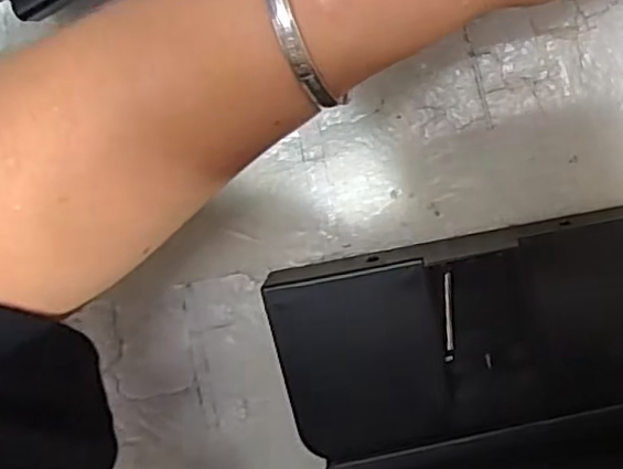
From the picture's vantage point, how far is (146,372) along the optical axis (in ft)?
1.02

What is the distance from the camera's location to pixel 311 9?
17.4cm

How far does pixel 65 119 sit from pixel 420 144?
0.14 meters

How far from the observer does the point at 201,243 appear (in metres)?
0.30

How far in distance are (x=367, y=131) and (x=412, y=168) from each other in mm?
25

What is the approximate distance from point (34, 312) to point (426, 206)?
14.5 centimetres

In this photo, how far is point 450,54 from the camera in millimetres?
265

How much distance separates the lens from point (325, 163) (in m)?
0.28

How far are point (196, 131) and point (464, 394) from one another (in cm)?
15.6

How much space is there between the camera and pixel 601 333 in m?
0.26

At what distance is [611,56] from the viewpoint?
0.830 ft

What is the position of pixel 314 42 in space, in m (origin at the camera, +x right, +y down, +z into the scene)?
(0.001, -0.052, 0.177)

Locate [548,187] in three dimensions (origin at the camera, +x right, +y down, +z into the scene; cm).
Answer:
(10.0, -1.9, 26.7)

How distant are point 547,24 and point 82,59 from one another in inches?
7.07

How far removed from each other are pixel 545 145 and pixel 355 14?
0.418ft

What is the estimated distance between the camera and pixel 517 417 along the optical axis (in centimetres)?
26.8

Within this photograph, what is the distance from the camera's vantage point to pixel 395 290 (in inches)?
10.85

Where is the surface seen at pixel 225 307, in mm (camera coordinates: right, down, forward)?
(-33, 28, 304)

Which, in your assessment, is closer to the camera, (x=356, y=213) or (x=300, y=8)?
(x=300, y=8)
